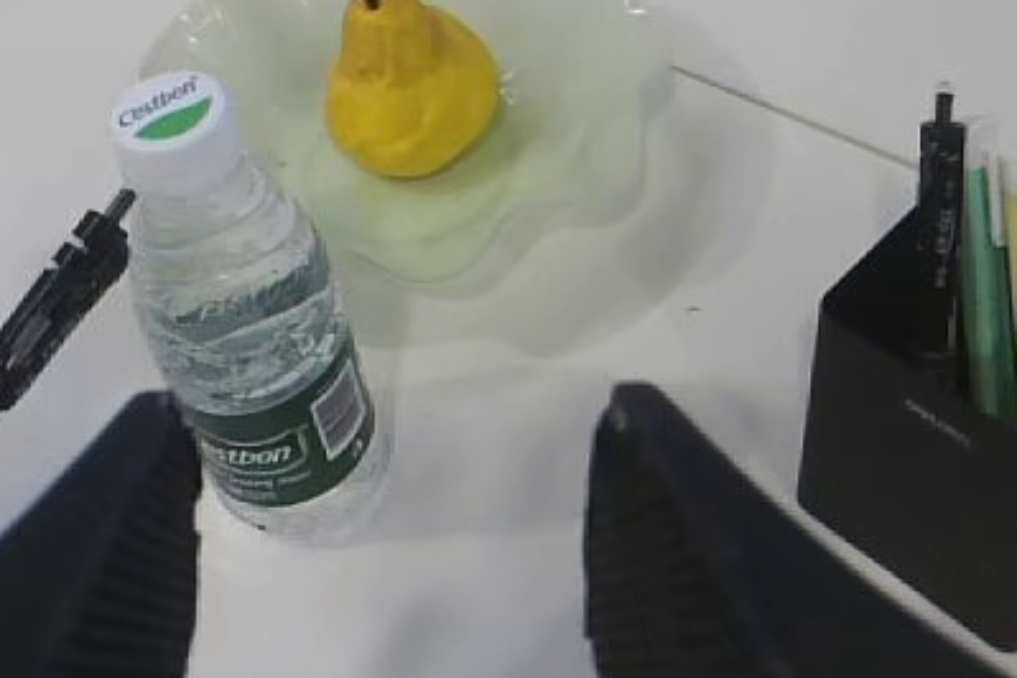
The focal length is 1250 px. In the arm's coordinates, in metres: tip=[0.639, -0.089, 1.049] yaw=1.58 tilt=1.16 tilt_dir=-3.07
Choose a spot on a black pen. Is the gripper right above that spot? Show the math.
Black pen: pixel (941, 138)
Where the gripper would land: below the image
Offset right in the image ≈ 0.134 m
Offset up in the image ≈ 0.166 m
Image right, in the arm's axes = (cos(yaw), sin(yaw)) = (cos(1.58), sin(1.58)) = (-0.009, 1.000)
Image up, in the arm's axes = (-sin(yaw), cos(yaw)) = (-1.000, -0.009)
Move = offset right × image right + offset up × image up = 0.134 × (-0.009, 1.000) + 0.166 × (-1.000, -0.009) = (-0.167, 0.133) m
Goal = tip + move = (0.639, -0.089) + (-0.167, 0.133) = (0.472, 0.044) m
Distance to move = √((-0.167)² + 0.133²) = 0.213 m
Lined up (within 0.02 m)? 0.213 ≥ 0.02, so no
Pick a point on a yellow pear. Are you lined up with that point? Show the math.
Yellow pear: pixel (416, 75)
Where the gripper would land: below the image
Offset right in the image ≈ -0.014 m
Offset up in the image ≈ 0.292 m
Image right, in the arm's axes = (cos(yaw), sin(yaw)) = (cos(1.58), sin(1.58)) = (-0.009, 1.000)
Image up, in the arm's axes = (-sin(yaw), cos(yaw)) = (-1.000, -0.009)
Move = offset right × image right + offset up × image up = -0.014 × (-0.009, 1.000) + 0.292 × (-1.000, -0.009) = (-0.292, -0.017) m
Goal = tip + move = (0.639, -0.089) + (-0.292, -0.017) = (0.347, -0.106) m
Distance to move = √((-0.292)² + (-0.017)²) = 0.292 m
Lined up (within 0.02 m)? 0.292 ≥ 0.02, so no
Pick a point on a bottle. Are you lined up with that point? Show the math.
Bottle: pixel (233, 291)
Where the gripper would land: below the image
Offset right in the image ≈ -0.061 m
Offset up in the image ≈ 0.139 m
Image right, in the arm's axes = (cos(yaw), sin(yaw)) = (cos(1.58), sin(1.58)) = (-0.009, 1.000)
Image up, in the arm's axes = (-sin(yaw), cos(yaw)) = (-1.000, -0.009)
Move = offset right × image right + offset up × image up = -0.061 × (-0.009, 1.000) + 0.139 × (-1.000, -0.009) = (-0.138, -0.062) m
Goal = tip + move = (0.639, -0.089) + (-0.138, -0.062) = (0.501, -0.151) m
Distance to move = √((-0.138)² + (-0.062)²) = 0.151 m
Lined up (within 0.02 m)? 0.151 ≥ 0.02, so no
